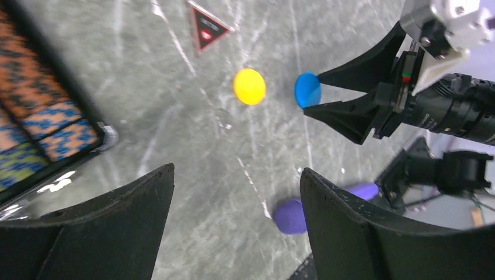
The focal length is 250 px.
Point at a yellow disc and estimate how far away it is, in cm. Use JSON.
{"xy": [250, 87], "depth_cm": 35.0}
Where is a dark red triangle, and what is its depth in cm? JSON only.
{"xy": [210, 29], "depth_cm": 32.3}
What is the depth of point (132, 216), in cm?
9.5
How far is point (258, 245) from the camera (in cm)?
36.3
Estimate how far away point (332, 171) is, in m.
0.444
